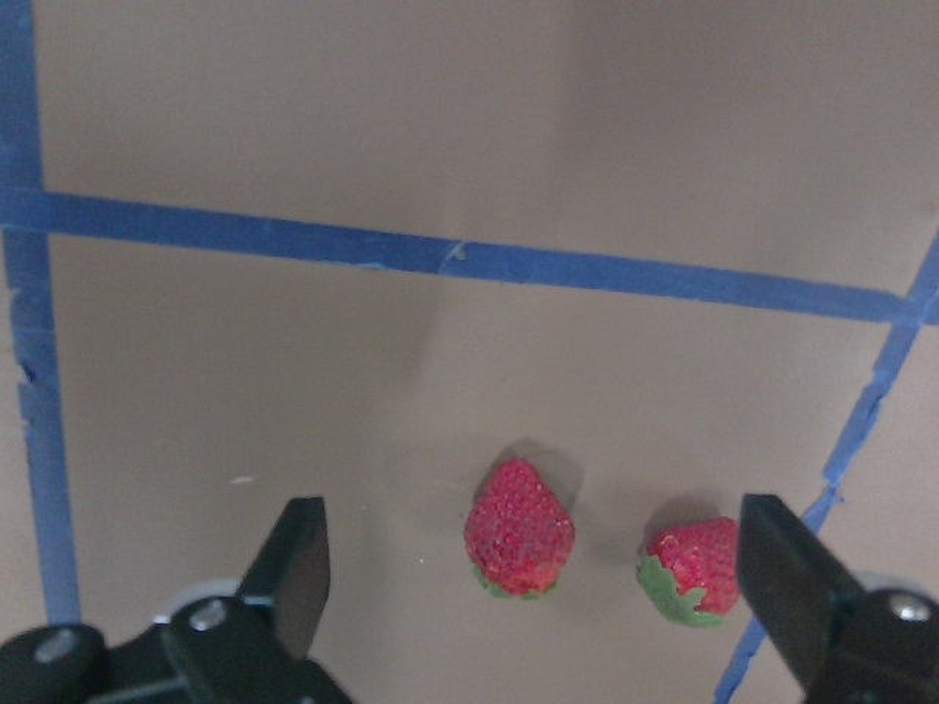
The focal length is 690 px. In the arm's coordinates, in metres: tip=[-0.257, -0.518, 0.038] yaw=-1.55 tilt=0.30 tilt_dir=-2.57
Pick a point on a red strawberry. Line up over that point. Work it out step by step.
Red strawberry: at (520, 528)
Going straight down, the gripper lands at: (498, 418)
Gap right in the picture ≈ 0.003 m
Gap up in the picture ≈ -0.022 m
Picture right, in the arm's axes = (cos(yaw), sin(yaw)) = (cos(-1.55), sin(-1.55)) = (0.021, -1.000)
Picture up, in the arm's axes = (-sin(yaw), cos(yaw)) = (1.000, 0.021)
Move = gap right · picture right + gap up · picture up = 0.003 · (0.021, -1.000) + (-0.022) · (1.000, 0.021) = (-0.022, -0.003) m
Goal = tip + move = (-0.257, -0.518) + (-0.022, -0.003) = (-0.279, -0.521) m
Length of the move = √((-0.022)² + (-0.003)²) = 0.022 m
Lined up already (within 0.02 m)? 0.022 ≥ 0.02, so no
